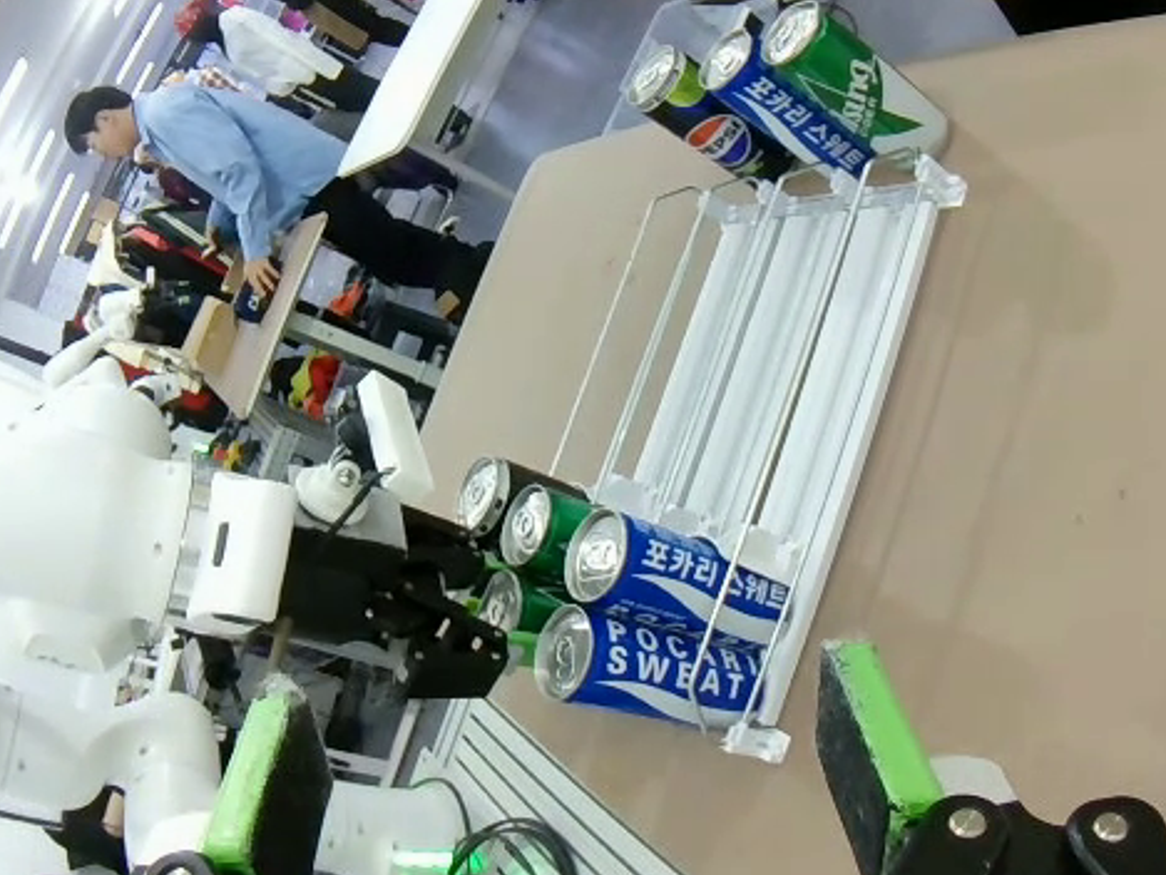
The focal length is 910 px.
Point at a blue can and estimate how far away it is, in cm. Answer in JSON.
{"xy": [739, 78], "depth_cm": 55.5}
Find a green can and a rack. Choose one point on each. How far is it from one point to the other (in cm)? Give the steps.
Green can: pixel (545, 518), depth ≈ 52.9 cm
Rack: pixel (744, 431), depth ≈ 62.1 cm
Gap in the image plane ≈ 13.8 cm
Depth gap = 62.1 − 52.9 = 9.2 cm
Distance = √(gap in the image plane² + depth gap²) = √(13.8² + 9.2²) = 16.6 cm
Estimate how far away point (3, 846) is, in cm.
200.7
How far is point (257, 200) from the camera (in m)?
2.27
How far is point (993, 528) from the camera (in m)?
0.45
